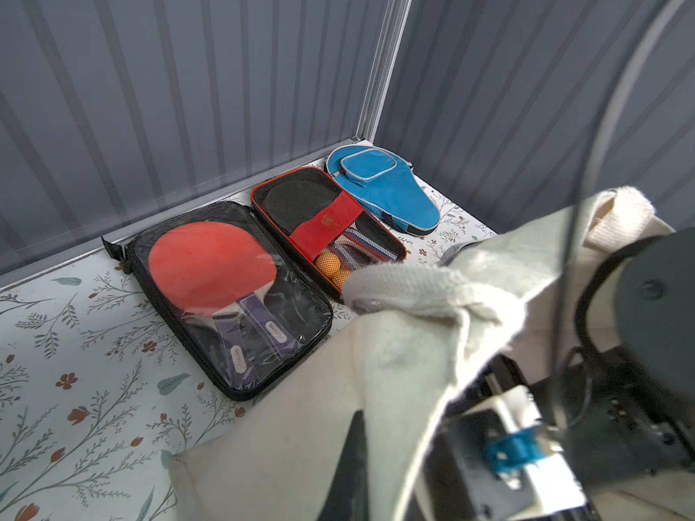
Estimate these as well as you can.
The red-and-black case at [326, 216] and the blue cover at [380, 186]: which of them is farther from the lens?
The blue cover
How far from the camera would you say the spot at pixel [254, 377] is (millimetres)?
About 348 millimetres
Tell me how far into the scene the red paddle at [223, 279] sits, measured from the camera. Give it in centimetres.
About 41.6 centimetres
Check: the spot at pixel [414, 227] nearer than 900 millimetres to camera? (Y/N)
Y
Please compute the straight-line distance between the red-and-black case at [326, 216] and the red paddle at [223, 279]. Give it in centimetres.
About 19.6 centimetres
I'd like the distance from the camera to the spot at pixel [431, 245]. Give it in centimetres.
About 59.2 centimetres
